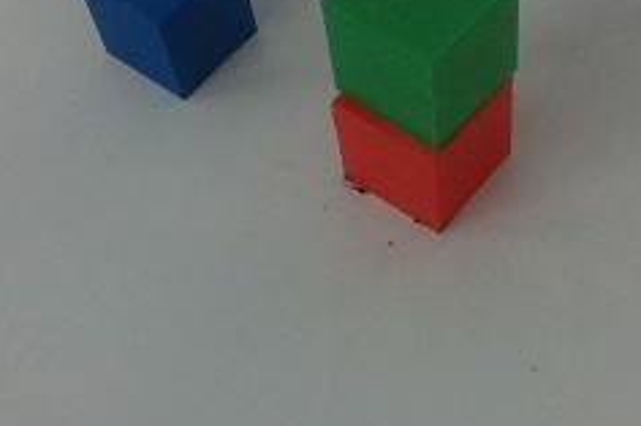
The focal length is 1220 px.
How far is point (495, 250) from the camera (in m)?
0.478
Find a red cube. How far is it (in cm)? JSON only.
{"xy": [419, 180], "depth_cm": 46.4}
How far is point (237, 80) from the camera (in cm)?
53.6
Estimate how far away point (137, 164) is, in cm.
51.4
